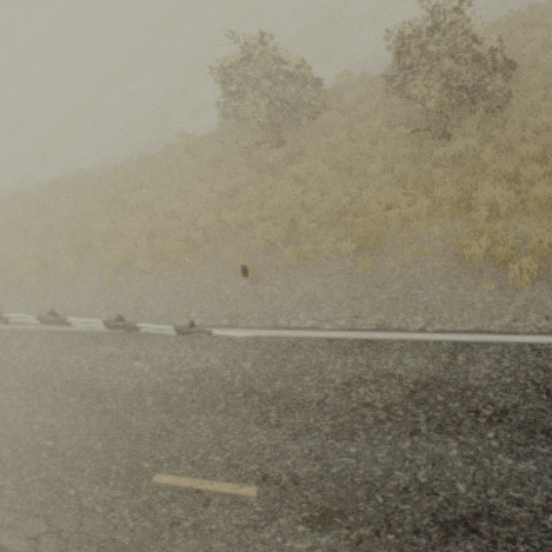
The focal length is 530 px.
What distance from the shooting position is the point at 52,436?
1195 cm

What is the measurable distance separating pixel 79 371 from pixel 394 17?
18.2m

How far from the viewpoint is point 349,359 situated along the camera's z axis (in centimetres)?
1052

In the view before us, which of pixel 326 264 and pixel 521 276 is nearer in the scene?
pixel 521 276

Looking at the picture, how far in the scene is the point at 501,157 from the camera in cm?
1344

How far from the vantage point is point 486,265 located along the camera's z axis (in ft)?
36.7

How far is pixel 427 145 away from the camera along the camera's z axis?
14563 millimetres

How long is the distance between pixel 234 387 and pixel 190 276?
446 centimetres

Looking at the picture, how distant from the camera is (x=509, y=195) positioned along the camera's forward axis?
39.7 ft

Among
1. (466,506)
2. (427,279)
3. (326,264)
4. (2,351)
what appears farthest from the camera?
(2,351)

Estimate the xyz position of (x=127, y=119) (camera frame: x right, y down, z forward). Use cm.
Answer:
(-593, -628, 2458)

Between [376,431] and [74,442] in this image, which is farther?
[74,442]

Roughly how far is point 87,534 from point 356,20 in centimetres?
2164

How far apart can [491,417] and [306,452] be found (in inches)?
131

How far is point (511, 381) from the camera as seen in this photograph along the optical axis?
8805 millimetres

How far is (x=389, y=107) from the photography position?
652 inches

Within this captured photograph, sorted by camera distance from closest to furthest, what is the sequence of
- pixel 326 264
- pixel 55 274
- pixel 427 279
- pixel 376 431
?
1. pixel 376 431
2. pixel 427 279
3. pixel 326 264
4. pixel 55 274

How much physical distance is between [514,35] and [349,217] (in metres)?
9.25

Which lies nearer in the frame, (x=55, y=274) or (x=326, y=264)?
(x=326, y=264)

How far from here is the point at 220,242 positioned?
15320 millimetres

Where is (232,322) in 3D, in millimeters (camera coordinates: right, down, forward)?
(-951, 1166, 12803)
